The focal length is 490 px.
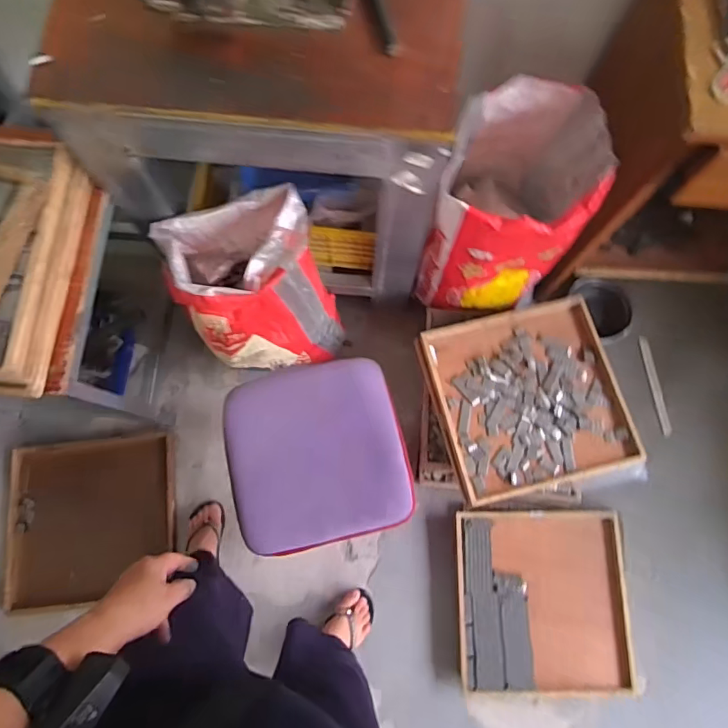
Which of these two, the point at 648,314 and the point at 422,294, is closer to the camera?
the point at 422,294

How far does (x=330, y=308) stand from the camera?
126.9cm

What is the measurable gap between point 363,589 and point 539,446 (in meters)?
0.563

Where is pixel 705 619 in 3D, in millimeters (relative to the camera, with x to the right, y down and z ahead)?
(883, 662, 1277)

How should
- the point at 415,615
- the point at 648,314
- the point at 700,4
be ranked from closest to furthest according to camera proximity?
the point at 700,4, the point at 415,615, the point at 648,314

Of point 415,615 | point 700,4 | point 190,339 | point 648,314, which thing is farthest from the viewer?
point 648,314

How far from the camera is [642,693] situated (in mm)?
1246

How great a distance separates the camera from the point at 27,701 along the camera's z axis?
1.178ft

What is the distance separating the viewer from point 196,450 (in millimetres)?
1324

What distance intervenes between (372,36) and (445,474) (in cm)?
94.5

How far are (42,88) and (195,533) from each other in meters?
0.936

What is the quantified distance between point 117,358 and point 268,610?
732mm

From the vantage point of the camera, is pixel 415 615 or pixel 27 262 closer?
pixel 27 262

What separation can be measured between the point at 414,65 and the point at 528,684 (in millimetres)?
1291

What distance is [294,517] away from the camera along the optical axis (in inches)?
33.37

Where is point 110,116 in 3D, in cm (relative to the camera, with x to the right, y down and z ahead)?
(-35.4, -34.6, 69.0)

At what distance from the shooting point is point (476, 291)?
3.594ft

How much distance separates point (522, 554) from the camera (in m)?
1.254

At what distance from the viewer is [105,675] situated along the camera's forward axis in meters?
0.373

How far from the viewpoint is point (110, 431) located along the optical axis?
127.5 centimetres

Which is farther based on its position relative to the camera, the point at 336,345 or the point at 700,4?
the point at 336,345

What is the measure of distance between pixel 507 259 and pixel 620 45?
545mm

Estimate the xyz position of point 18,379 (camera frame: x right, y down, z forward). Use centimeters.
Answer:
(-52.4, 2.4, 75.0)
